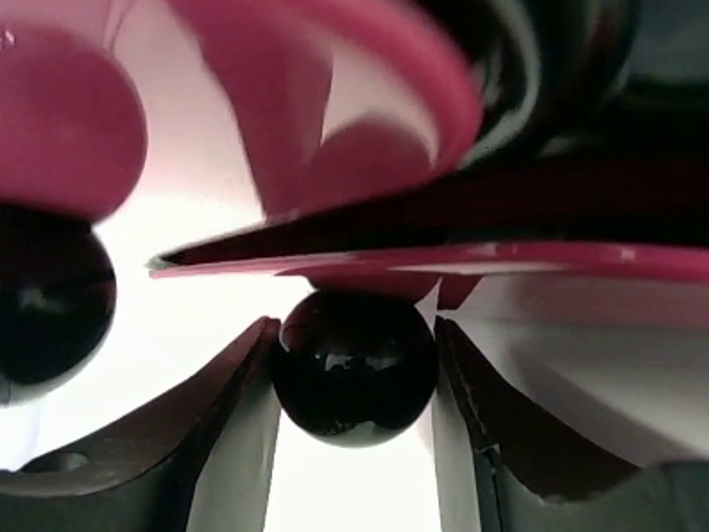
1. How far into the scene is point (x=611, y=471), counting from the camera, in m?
Approximately 0.072 m
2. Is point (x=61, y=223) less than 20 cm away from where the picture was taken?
Yep
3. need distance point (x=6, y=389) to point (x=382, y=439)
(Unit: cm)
Approximately 6.4 cm
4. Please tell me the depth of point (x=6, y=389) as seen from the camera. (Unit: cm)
Approximately 10.0 cm
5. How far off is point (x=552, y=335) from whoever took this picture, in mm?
Approximately 143 mm
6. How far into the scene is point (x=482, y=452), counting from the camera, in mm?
Approximately 81 mm
